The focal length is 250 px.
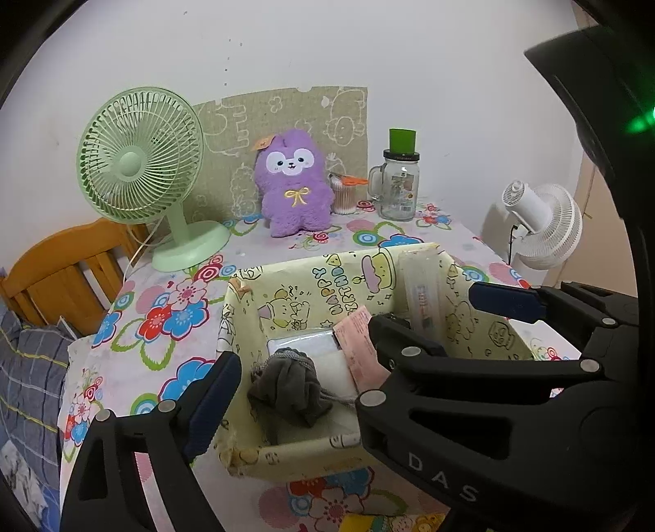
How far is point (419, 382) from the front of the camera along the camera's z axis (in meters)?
0.073

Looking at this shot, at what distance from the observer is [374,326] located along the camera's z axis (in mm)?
119

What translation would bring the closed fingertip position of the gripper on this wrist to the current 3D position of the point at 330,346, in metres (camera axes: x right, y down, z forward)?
(0.001, 0.025, 0.113)

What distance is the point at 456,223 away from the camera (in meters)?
0.484

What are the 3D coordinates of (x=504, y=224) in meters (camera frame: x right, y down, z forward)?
(0.642, -0.226, 0.748)

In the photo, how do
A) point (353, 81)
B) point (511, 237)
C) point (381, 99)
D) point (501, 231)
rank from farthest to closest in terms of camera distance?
point (501, 231)
point (511, 237)
point (381, 99)
point (353, 81)

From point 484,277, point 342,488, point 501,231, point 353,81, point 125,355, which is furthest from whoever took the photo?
point 501,231

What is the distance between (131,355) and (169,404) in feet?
0.898

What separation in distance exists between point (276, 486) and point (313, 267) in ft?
0.615

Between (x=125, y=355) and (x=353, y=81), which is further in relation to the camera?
(x=353, y=81)

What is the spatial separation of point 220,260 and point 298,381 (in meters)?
0.320

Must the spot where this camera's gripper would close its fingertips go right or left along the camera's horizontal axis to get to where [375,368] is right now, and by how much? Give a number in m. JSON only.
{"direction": "right", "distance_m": 0.036}

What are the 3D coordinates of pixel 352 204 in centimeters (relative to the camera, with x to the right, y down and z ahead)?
(4.7, -17.3, 51.7)

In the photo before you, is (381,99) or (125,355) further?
(381,99)

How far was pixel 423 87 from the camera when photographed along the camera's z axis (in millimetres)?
436

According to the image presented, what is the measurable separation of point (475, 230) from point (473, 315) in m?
0.706

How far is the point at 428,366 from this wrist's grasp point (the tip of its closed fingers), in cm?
6.6

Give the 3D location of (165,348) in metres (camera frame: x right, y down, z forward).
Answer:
(-0.205, 0.078, 0.259)

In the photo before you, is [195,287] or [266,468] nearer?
[266,468]

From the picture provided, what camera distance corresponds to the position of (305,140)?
0.446 m

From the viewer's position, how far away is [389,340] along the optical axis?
10.4cm

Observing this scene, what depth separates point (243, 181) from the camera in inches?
19.79

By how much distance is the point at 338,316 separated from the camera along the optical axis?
0.808 feet

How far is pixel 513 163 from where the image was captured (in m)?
0.598

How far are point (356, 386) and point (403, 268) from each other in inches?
4.30

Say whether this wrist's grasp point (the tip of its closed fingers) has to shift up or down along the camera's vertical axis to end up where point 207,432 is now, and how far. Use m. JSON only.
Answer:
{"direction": "down", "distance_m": 0.018}

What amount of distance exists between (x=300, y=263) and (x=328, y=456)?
15.1 centimetres
